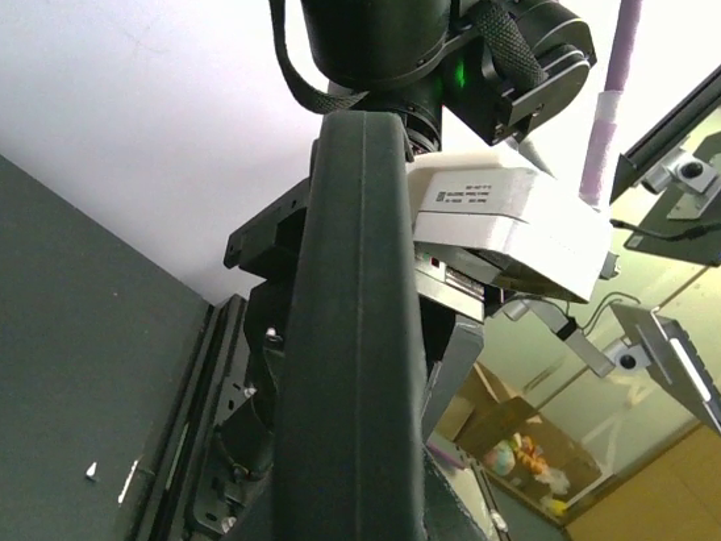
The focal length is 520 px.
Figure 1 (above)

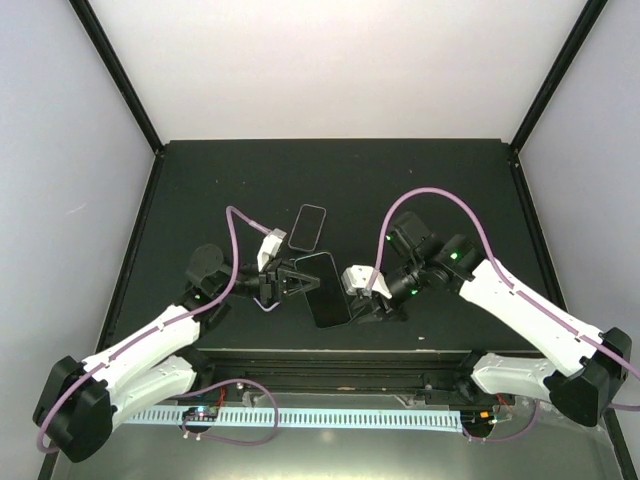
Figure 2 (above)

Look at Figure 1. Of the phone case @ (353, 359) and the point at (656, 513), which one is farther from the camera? point at (656, 513)
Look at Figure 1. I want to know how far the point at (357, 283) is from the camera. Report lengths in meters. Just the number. 0.07
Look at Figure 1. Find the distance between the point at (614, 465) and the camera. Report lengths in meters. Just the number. 3.38
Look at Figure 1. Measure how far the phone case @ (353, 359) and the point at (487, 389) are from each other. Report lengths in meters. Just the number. 3.17
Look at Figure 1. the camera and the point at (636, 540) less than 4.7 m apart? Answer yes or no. Yes.
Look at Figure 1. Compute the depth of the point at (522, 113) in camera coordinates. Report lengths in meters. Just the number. 0.24
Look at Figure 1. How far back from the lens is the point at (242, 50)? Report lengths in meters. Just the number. 0.65
